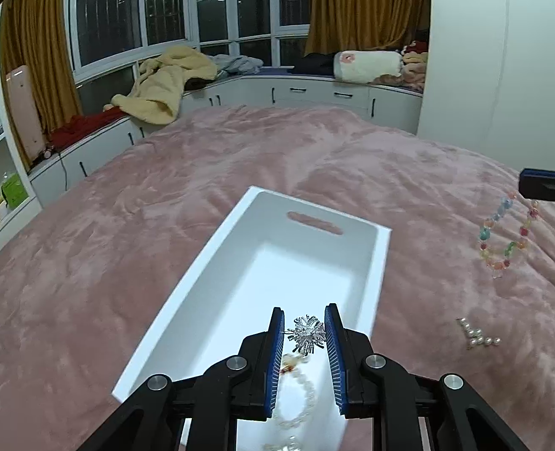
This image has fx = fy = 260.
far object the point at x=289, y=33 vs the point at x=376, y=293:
The point at x=289, y=33.
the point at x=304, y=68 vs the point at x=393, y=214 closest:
The point at x=393, y=214.
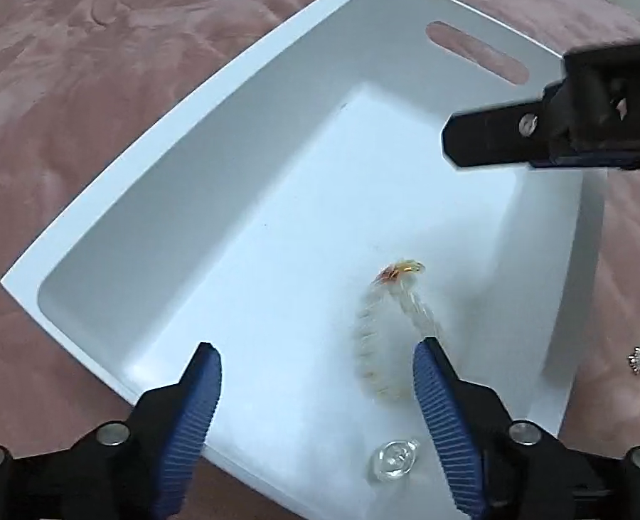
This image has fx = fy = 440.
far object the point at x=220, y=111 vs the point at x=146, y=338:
The point at x=146, y=338.
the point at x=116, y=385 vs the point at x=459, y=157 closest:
The point at x=116, y=385.
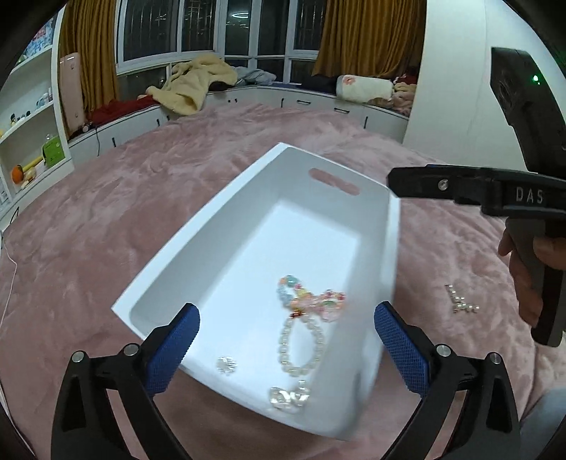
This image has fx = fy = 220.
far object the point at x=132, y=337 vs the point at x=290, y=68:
The point at x=290, y=68.
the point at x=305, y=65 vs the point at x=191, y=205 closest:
The point at x=191, y=205.
